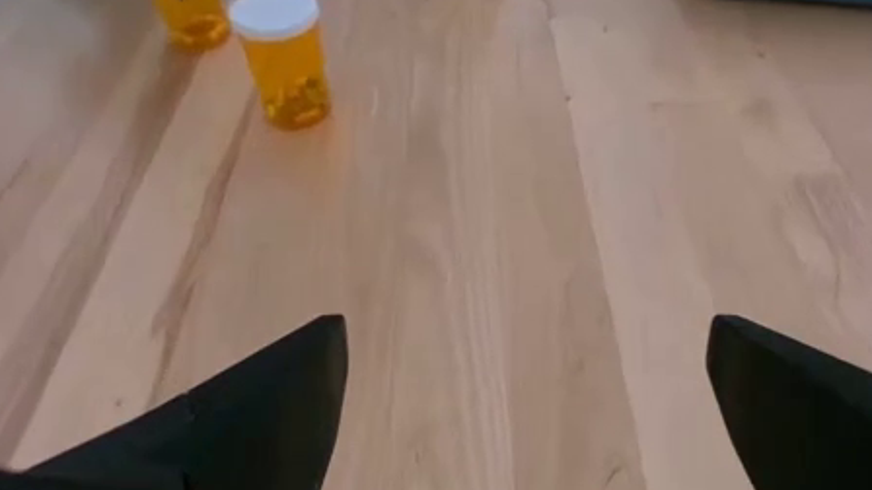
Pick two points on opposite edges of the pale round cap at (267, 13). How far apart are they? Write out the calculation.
Physical size ≈ 4.5 cm
Edges: (230, 13), (318, 13)
Size in pixels = 318 − 230 = 88 px
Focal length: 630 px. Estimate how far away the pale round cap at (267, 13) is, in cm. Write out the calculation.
Distance = focal length × physical size / size in pixels = 630 × 4.5 / 88 = 32.2 cm
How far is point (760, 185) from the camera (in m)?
0.326
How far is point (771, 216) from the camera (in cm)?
31.1
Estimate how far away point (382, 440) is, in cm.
23.7
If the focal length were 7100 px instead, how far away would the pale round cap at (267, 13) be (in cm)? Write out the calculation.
Distance = focal length × physical size / size in pixels = 7100 × 4.5 / 88 = 363.1 cm
